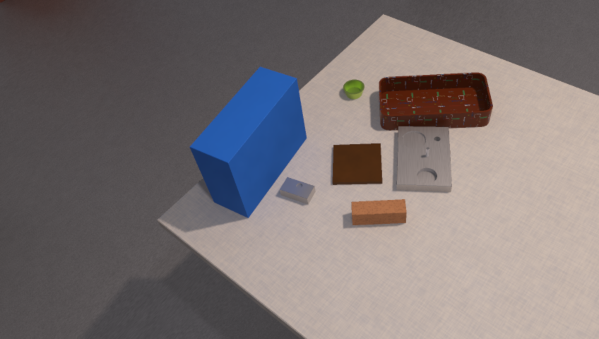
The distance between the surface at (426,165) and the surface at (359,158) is 14.3 cm.
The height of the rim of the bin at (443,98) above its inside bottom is 4.3 cm.
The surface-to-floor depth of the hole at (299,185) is 0.4 cm.
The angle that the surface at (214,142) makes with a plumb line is 90°.
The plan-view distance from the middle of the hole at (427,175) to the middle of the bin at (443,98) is 21.3 cm.
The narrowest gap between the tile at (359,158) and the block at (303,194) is 4.0 cm.
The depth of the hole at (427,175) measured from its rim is 1.0 cm.
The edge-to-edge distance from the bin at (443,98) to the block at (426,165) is 0.6 cm.
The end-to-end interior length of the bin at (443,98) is 23.5 cm.
